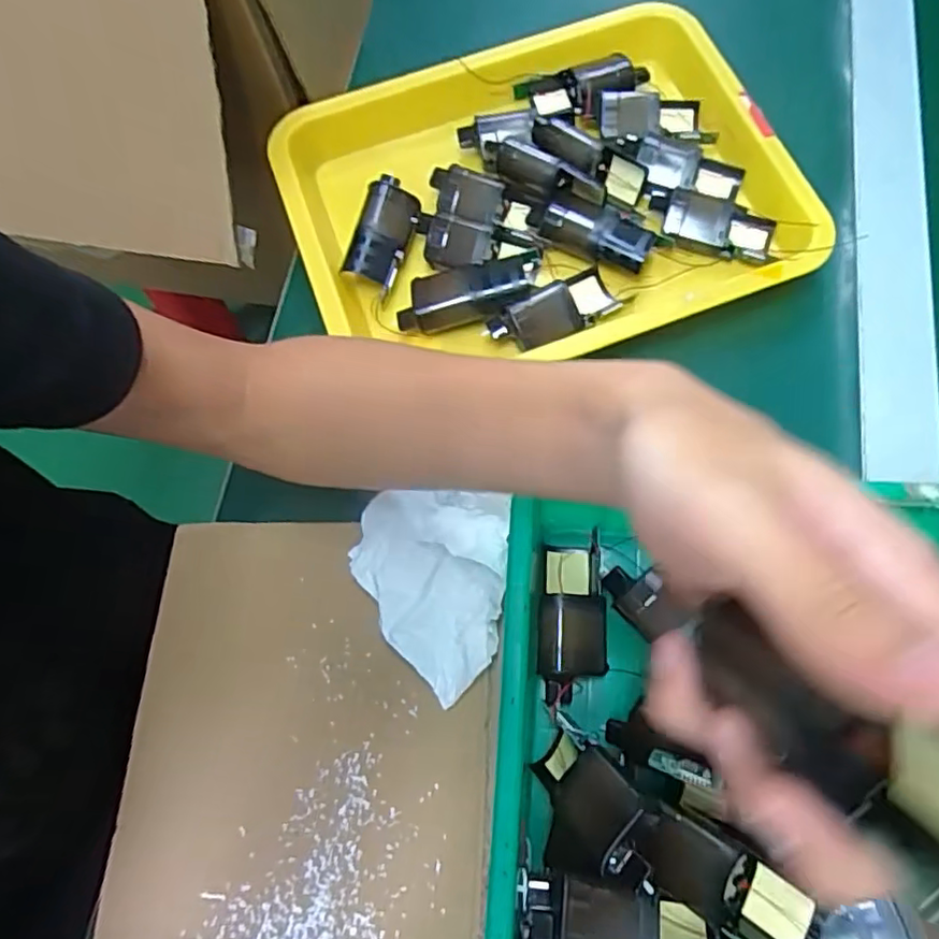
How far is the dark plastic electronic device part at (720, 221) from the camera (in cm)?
43.8
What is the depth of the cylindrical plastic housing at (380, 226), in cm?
44.3
